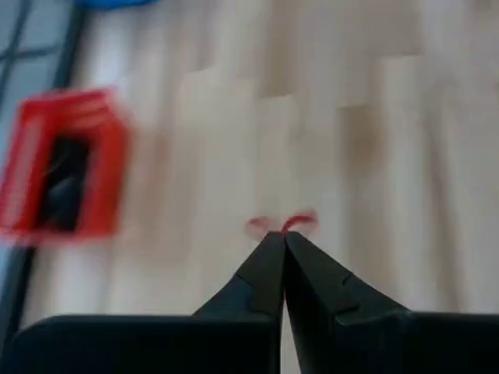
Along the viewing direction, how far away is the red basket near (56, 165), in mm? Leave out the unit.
338
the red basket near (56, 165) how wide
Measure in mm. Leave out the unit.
114
